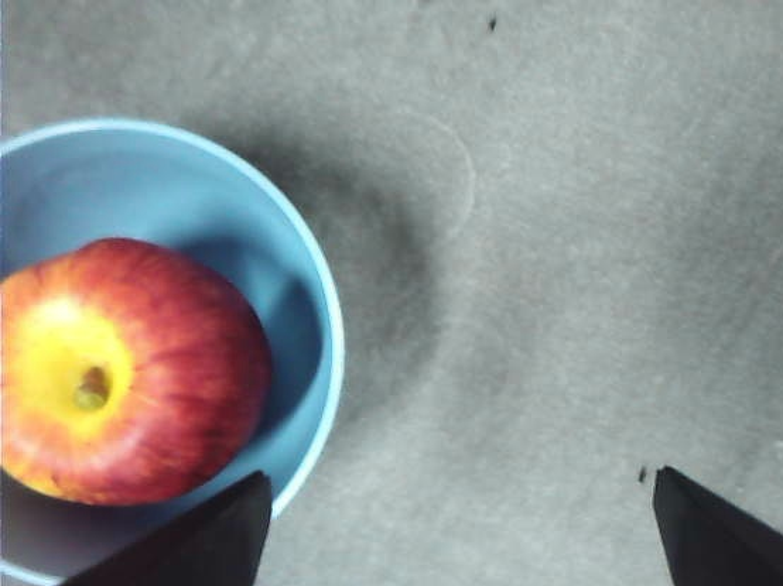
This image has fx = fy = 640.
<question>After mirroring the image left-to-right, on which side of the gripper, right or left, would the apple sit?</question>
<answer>right</answer>
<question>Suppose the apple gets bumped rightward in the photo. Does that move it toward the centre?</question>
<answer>yes</answer>
